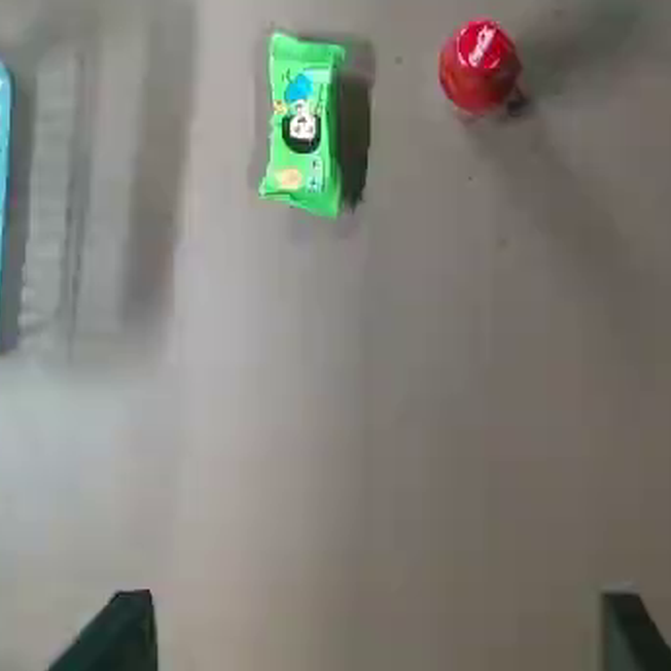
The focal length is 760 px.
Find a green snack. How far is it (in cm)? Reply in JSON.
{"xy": [302, 172], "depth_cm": 55.3}
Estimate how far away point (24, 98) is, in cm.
58.8
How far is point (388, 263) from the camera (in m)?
0.59
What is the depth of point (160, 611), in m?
0.67
